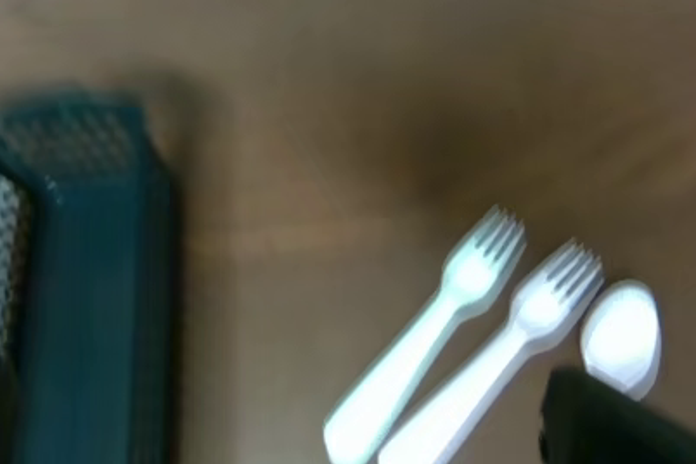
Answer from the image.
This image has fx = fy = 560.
To center on the fork @ (482, 258), the arm must translate right.
Measured against the claw, the spoon @ (620, 335) lies right.
Along where the gripper points, the separation between its tips and the spoon @ (620, 335) is 17 cm.
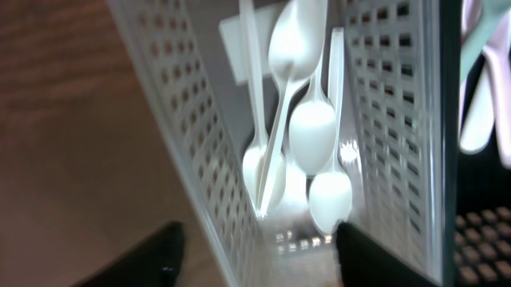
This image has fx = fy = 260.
Along where the gripper points, the separation between its tips and the adjacent spoon @ (256, 151) is 12 cm.
